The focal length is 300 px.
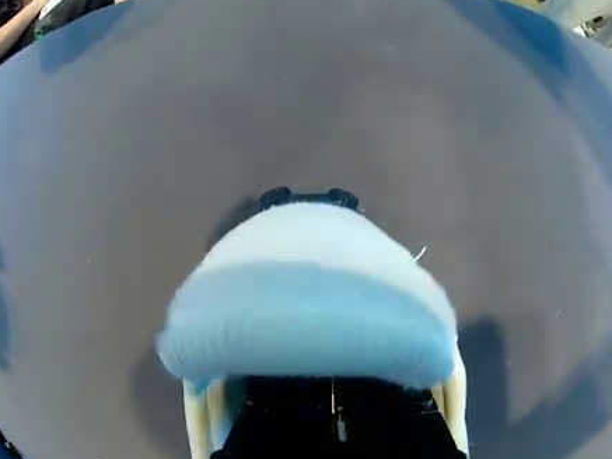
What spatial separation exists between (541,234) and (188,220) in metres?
0.215

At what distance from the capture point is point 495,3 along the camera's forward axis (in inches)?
6.70

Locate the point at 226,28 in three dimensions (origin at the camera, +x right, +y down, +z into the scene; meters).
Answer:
(-0.062, -0.140, 0.170)

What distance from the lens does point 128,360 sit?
14.5 centimetres

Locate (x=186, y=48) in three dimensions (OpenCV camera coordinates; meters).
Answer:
(-0.089, -0.125, 0.169)

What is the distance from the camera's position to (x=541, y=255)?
14.4cm

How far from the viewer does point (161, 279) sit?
0.494 ft

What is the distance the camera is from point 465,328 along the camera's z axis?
0.466 ft

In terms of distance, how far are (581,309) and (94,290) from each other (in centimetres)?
33.0

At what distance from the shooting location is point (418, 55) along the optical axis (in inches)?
6.43

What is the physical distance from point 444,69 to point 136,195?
214mm

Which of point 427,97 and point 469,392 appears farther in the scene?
point 427,97

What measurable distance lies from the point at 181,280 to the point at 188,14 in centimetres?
19.6

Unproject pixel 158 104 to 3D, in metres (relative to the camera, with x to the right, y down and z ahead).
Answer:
(-0.099, -0.078, 0.164)

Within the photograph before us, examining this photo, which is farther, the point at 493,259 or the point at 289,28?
the point at 289,28

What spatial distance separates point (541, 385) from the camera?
0.437 ft

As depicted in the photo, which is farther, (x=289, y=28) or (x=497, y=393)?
(x=289, y=28)

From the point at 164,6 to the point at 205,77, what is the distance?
107 mm

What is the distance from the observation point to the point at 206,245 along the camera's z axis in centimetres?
15.2

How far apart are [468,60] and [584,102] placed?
0.134 meters

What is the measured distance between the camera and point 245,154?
0.517 ft
